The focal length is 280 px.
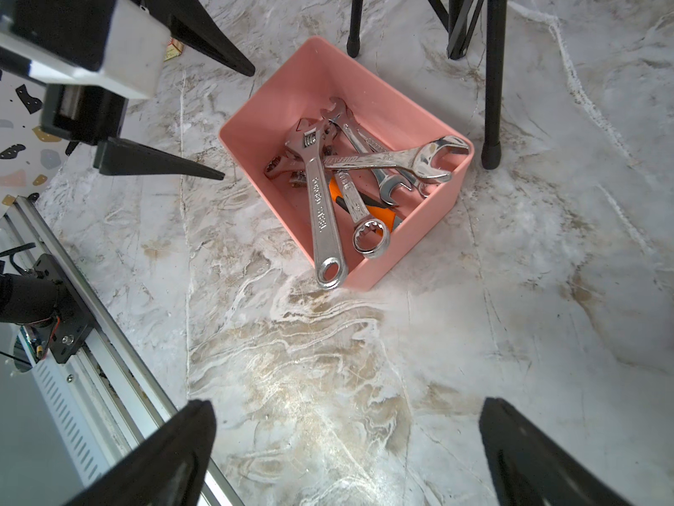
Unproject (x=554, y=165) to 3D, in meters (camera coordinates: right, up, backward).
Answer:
(0.215, 0.081, -0.269)

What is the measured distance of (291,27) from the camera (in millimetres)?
471

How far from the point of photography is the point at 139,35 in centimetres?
12.1

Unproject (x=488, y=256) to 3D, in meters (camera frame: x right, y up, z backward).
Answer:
(0.147, -0.003, -0.268)

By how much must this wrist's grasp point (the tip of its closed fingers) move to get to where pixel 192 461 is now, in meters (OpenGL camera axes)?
(-0.048, -0.007, 0.009)

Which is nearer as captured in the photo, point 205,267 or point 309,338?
point 309,338

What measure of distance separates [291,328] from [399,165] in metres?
0.198

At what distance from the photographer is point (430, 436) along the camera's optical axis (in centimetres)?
24.3

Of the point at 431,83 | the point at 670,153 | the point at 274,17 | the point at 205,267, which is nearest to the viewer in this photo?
the point at 670,153

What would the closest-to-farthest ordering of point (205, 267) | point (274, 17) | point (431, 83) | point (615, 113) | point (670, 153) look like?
1. point (670, 153)
2. point (615, 113)
3. point (431, 83)
4. point (205, 267)
5. point (274, 17)

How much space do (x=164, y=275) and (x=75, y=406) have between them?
0.626 feet

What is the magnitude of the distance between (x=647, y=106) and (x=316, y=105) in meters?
0.342

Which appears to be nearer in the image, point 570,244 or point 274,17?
point 570,244

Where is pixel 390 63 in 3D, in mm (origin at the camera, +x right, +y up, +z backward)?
(72, 238, -378)

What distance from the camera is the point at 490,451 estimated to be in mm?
90

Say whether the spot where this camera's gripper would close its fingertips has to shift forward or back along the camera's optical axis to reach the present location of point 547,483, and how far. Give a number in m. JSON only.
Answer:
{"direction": "back", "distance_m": 0.031}

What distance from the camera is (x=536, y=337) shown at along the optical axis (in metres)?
0.236

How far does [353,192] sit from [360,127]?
12.1 centimetres

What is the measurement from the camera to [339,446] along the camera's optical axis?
0.267 metres

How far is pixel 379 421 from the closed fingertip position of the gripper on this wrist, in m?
0.194

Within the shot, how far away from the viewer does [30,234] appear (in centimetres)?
55.7

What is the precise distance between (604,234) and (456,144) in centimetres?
15.7

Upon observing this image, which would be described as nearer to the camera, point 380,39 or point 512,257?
point 512,257

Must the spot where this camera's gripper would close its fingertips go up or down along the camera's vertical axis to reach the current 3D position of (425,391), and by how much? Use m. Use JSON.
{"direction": "down", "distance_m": 0.067}

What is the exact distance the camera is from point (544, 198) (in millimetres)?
264

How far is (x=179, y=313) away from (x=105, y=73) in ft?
1.049

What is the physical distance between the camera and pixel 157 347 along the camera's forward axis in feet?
1.240
